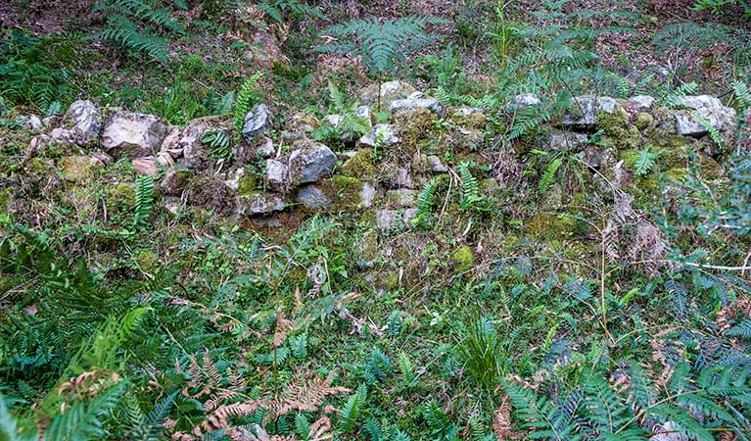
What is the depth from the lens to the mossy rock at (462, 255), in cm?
342.4
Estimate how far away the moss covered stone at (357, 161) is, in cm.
364.0
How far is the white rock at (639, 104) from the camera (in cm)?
403.5
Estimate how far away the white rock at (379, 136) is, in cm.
371.9
